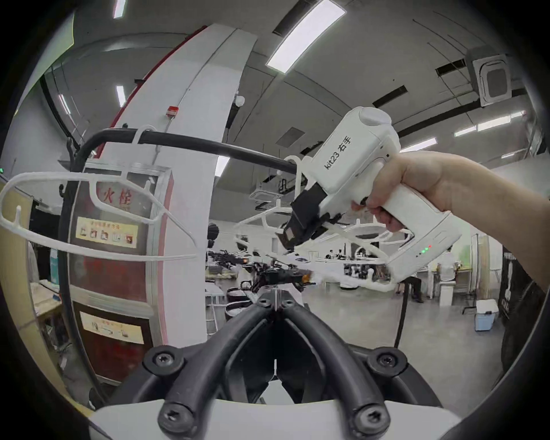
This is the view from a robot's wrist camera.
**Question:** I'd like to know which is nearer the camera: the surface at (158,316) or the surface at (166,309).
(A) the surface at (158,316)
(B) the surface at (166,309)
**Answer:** A

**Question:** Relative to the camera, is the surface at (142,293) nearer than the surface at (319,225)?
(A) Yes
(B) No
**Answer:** B

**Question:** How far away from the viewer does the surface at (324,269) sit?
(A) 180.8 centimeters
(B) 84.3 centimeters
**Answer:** B

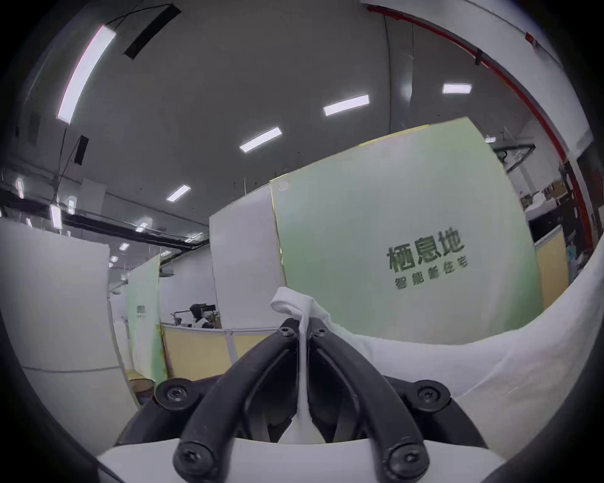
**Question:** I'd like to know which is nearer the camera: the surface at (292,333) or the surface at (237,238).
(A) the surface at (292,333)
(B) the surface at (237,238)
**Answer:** A

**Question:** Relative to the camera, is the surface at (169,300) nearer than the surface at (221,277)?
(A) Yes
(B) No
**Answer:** B

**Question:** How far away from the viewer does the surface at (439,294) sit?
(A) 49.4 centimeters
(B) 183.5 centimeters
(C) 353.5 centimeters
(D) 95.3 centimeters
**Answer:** A

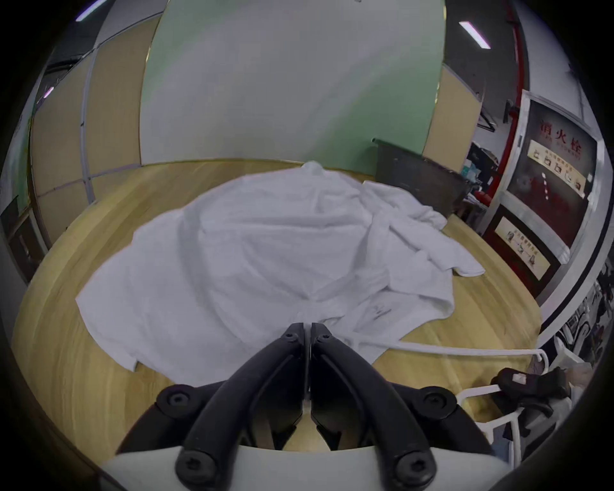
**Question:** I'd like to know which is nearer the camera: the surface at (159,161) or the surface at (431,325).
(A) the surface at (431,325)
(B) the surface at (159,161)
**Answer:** A

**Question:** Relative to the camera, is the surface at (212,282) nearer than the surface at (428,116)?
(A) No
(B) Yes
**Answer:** B

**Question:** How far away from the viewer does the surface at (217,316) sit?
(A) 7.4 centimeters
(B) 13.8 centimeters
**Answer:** B

